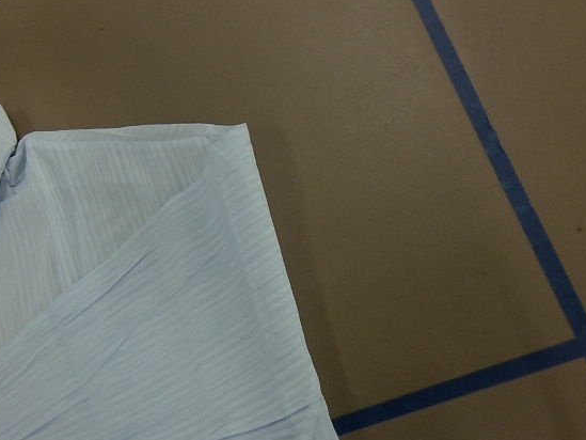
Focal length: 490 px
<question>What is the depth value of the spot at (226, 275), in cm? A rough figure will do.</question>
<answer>It's roughly 31 cm from the lens.</answer>
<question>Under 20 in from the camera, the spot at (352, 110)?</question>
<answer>Yes</answer>
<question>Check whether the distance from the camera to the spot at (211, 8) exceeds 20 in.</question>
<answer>No</answer>
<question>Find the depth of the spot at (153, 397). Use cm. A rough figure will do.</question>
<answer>Around 30 cm.</answer>
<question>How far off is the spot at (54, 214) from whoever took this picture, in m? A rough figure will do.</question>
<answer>It's roughly 0.35 m from the lens.</answer>
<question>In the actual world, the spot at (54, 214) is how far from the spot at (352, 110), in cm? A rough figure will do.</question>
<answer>I'd say 22 cm.</answer>
